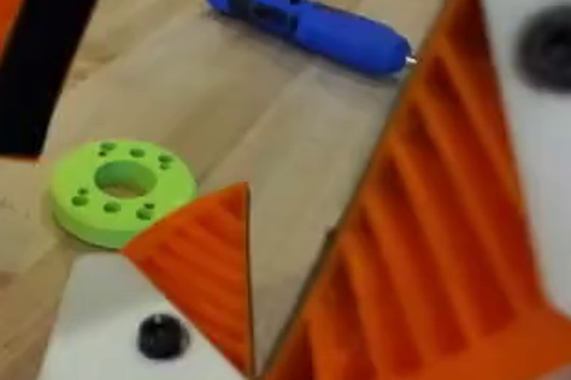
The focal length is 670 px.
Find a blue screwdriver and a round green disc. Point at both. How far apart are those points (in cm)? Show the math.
Blue screwdriver: pixel (340, 35), depth ≈ 59.8 cm
Round green disc: pixel (120, 184), depth ≈ 43.2 cm
Gap in the image plane ≈ 21.2 cm
Depth gap = 59.8 - 43.2 = 16.6 cm
Total distance = sqrt(gap in the image plane^2 + depth gap^2) = sqrt(21.2^2 + 16.6^2) = 26.9 cm
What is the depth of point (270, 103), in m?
0.550
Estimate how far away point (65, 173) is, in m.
0.406
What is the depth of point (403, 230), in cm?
10.7
